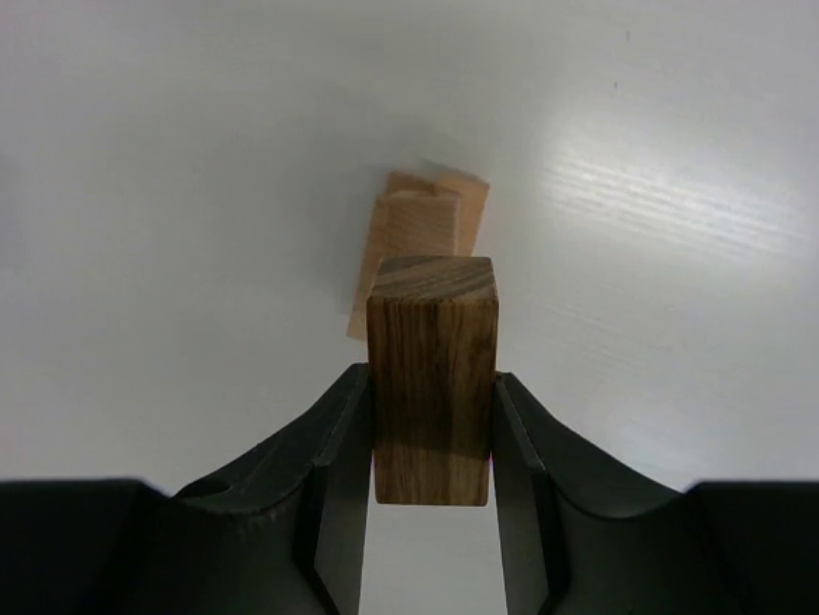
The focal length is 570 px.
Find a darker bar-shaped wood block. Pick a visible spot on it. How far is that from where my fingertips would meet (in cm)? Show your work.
Where the fingertips would meet: pixel (429, 377), depth ≈ 14.9 cm
Darker bar-shaped wood block: pixel (431, 308), depth ≈ 11.9 cm
Ahead = object depth - fingertip depth = 11.9 - 14.9 = -3.0 cm
Right of the fingertips ≈ 0.1 cm
Down from the fingertips ≈ -1.9 cm
Distance = √(ahead² + right² + down²) = √((-3.0)² + 0.1² + (-1.9)²) = 3.6 cm
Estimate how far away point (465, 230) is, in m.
0.271
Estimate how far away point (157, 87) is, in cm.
29.6
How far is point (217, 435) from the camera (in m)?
0.352
